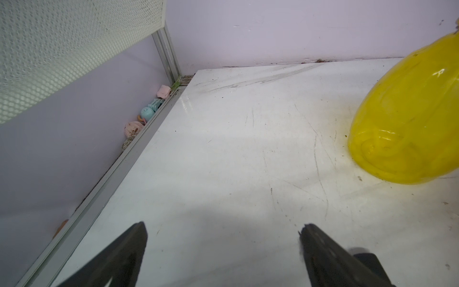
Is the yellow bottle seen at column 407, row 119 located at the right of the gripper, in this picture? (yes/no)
yes
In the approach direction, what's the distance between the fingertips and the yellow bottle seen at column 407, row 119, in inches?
roughly 2.5 inches
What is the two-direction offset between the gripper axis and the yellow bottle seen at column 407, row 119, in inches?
right by 5.9 inches / up by 1.7 inches
